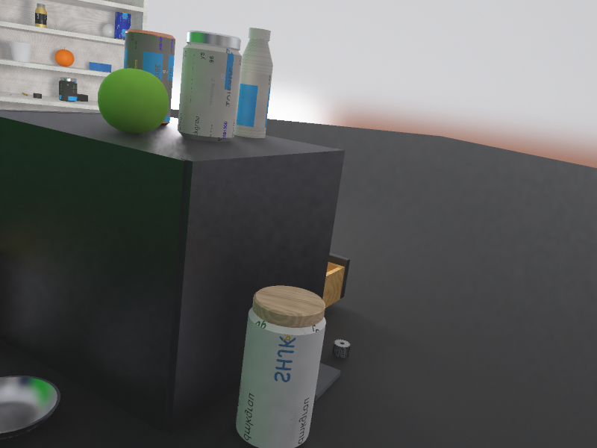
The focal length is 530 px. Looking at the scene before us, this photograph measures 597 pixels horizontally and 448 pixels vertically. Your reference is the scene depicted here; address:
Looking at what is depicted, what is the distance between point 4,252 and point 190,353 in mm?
286

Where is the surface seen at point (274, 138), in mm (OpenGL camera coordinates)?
(-34, 125, -776)

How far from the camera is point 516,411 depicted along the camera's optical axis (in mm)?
673

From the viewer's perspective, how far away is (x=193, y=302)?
525 mm

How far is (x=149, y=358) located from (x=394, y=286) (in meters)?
0.630

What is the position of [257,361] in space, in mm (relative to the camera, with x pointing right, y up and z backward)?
(-40, -134, -517)

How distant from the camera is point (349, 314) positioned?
90.0 cm

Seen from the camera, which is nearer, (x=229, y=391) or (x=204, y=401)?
(x=204, y=401)

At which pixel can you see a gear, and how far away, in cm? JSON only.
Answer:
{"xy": [341, 349], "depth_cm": 74.6}

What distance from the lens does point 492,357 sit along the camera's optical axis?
0.814 meters

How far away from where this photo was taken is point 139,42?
2.280 feet

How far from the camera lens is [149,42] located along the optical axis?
0.696m

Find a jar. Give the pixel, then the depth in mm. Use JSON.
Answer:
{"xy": [280, 366], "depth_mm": 509}

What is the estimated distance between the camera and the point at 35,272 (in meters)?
0.618

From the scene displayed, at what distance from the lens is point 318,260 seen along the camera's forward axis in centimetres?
75.2

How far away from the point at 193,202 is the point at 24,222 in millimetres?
253

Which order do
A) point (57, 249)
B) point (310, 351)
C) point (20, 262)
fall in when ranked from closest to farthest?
point (310, 351) → point (57, 249) → point (20, 262)

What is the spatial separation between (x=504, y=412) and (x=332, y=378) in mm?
219

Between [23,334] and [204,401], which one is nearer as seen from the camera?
[204,401]

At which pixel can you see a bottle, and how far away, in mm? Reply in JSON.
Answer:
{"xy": [254, 86], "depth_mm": 726}
